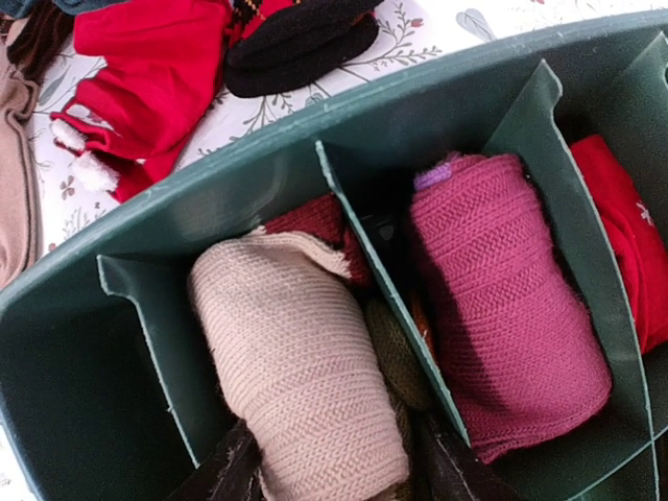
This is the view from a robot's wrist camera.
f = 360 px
(1) In this image, is the green bin at (209, 209) over 0.1 m away from the camera?
a) Yes
b) No
Solution: b) No
(2) Need depth of the magenta roll at (501, 303) from the camera.
a) 0.083 m
b) 0.039 m
Solution: a) 0.083 m
(3) Which is further off, the spot at pixel (205, 73) or the socks at (303, 355)?
a) the socks at (303, 355)
b) the spot at pixel (205, 73)
Solution: b) the spot at pixel (205, 73)
(4) Give me the direct distance from the green bin at (209, 209) to the spot at pixel (205, 73).
a) 0.058 m
b) 0.103 m
Solution: b) 0.103 m
(5) Report the depth value at the red roll at (626, 240).
a) 0.123 m
b) 0.084 m
c) 0.039 m
d) 0.057 m
Solution: b) 0.084 m
(6) Which is the more distant of the spot at pixel (233, 88) and the spot at pixel (498, 43)?
a) the spot at pixel (233, 88)
b) the spot at pixel (498, 43)
Solution: a) the spot at pixel (233, 88)
(7) Depth estimate for the spot at pixel (88, 162), please.
a) 0.135 m
b) 0.276 m
Solution: a) 0.135 m
